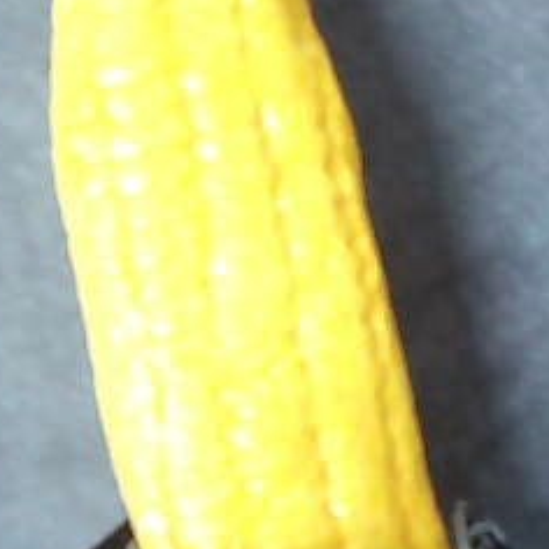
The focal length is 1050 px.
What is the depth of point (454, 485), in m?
0.15
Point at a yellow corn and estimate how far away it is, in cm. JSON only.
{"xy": [257, 401], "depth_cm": 11.1}
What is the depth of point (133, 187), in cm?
11.4
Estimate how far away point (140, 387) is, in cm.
11.3
